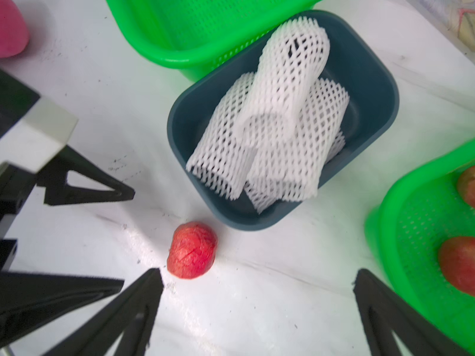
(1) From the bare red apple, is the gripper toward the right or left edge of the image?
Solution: right
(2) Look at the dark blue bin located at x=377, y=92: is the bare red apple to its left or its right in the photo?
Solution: left
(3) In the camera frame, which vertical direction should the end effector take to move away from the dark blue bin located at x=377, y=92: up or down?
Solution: down
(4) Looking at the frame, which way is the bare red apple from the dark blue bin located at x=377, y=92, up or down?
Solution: down
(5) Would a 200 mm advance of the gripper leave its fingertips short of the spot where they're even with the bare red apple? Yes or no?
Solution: No
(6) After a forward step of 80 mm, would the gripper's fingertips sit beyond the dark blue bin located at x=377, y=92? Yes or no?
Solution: No
